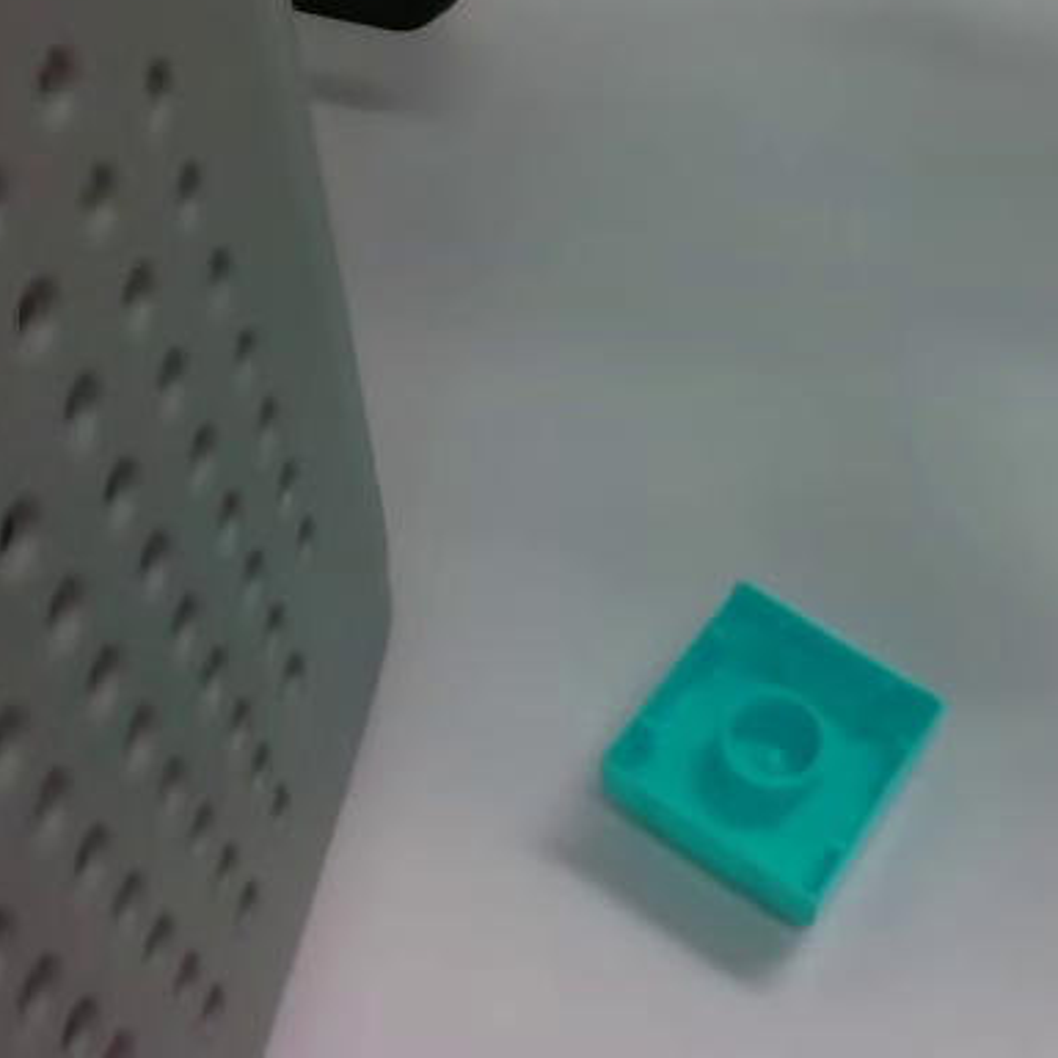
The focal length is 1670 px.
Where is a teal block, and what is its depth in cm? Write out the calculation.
Location: (775, 739)
Opposite edges: (697, 857), (836, 639)
Size in the image = √((836 - 697)² + (857 - 639)²) = 259 px
True size ≈ 3.2 cm
Distance from the camera = focal length · true size / size in the image = 1670 · 3.2 / 259 = 20.6 cm
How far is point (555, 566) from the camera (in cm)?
23.3
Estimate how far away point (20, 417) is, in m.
0.105
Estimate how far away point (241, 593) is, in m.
0.151
